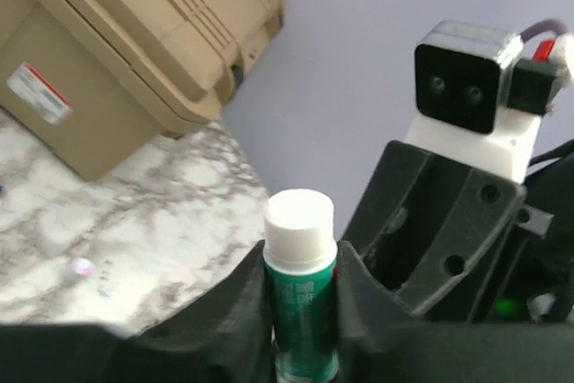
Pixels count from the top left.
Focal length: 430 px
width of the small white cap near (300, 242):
0.017 m
